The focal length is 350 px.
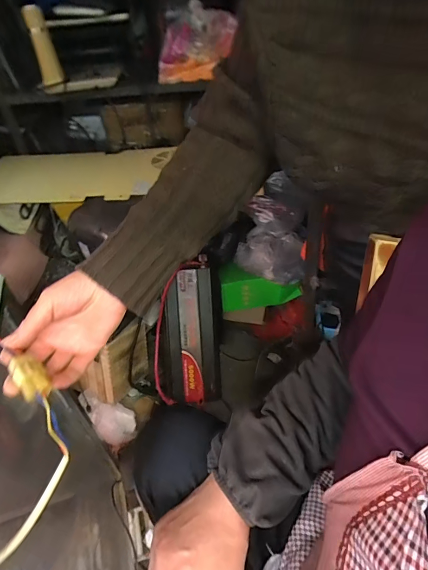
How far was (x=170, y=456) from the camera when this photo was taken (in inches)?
16.53

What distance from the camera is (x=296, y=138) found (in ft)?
1.191

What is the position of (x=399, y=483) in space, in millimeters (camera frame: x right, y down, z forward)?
(102, 109, 194)

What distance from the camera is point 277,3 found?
365 millimetres

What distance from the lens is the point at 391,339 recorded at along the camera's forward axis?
0.244 meters

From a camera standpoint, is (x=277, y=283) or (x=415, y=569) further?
(x=277, y=283)

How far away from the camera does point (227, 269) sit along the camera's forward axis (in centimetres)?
127.7

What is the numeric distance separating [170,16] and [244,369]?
1227 mm

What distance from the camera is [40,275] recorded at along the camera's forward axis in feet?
3.693

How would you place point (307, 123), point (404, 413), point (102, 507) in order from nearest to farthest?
point (404, 413), point (307, 123), point (102, 507)

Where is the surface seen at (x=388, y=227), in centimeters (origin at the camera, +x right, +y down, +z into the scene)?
(23.2, -7.7, 46.9)

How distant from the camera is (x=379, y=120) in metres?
0.344

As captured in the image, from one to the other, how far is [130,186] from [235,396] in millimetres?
860

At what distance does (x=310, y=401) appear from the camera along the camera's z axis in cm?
40.1

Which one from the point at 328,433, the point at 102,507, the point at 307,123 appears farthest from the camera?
the point at 102,507

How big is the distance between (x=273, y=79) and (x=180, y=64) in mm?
1027

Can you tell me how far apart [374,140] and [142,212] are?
248mm

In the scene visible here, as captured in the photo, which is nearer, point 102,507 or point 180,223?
point 180,223

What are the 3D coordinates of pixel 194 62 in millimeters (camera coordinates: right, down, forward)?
(-68, -766, 1208)

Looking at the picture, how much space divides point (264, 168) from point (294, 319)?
1080 millimetres

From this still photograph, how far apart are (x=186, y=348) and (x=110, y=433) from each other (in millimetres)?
349

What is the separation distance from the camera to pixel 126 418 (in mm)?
1089

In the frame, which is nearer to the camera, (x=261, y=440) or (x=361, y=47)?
(x=361, y=47)
